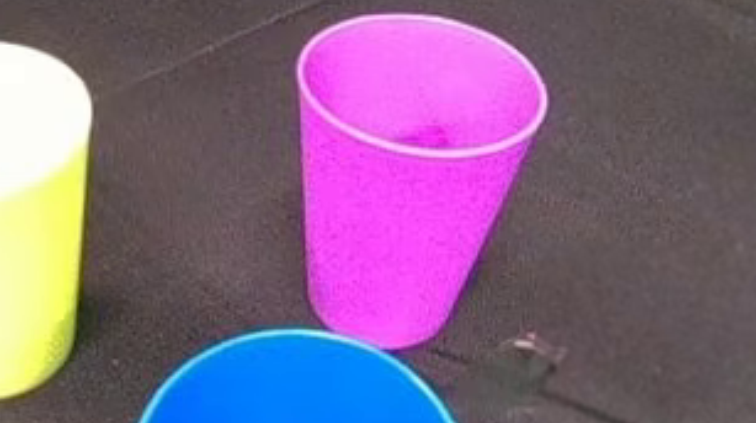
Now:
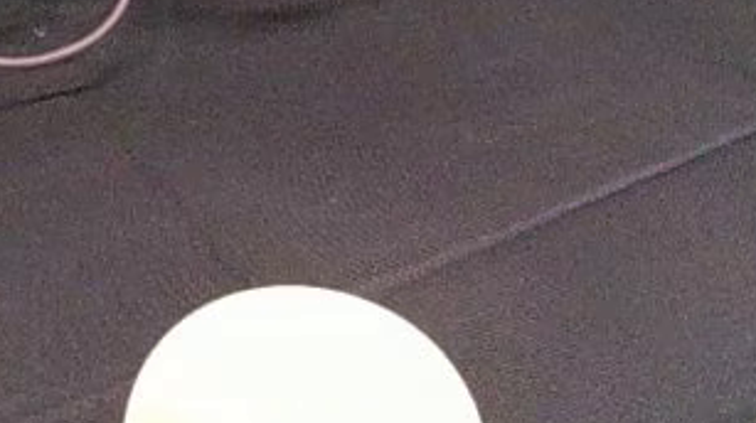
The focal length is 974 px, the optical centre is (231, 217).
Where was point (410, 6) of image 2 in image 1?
out of view
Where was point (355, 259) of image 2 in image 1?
hidden
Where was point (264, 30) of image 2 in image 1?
out of view
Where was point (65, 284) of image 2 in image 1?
out of view
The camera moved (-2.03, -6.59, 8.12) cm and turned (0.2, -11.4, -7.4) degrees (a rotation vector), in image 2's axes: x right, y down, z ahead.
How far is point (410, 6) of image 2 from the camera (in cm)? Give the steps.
Match in image 1: out of view, so can't triangulate
Depth by eye ≈ 41.7 cm
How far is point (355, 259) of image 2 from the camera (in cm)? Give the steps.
Match in image 1: hidden, so can't triangulate
Depth by eye ≈ 30.4 cm
